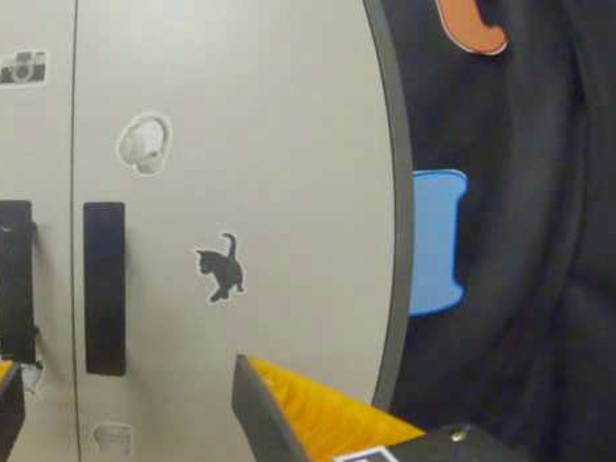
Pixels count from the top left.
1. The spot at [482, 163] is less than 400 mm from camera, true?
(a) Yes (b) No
b
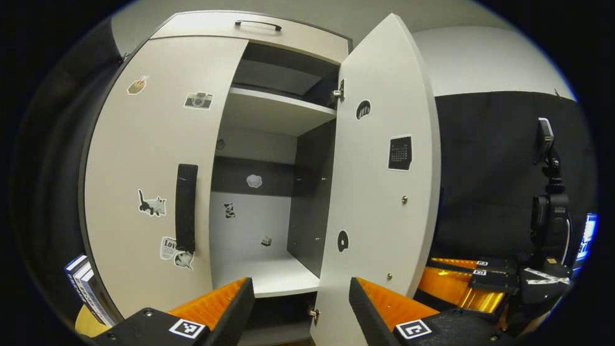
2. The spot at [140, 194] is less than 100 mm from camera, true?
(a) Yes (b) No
b
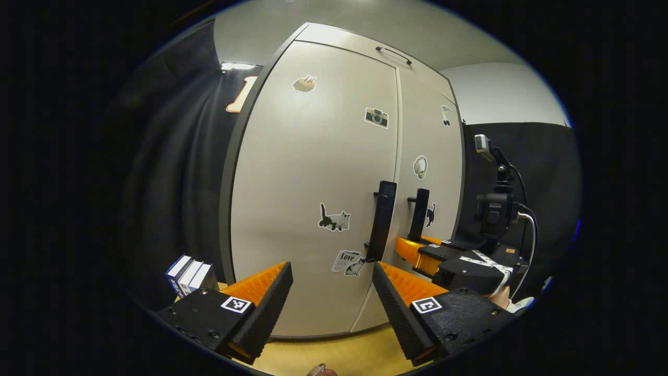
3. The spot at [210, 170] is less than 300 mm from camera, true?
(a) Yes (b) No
b
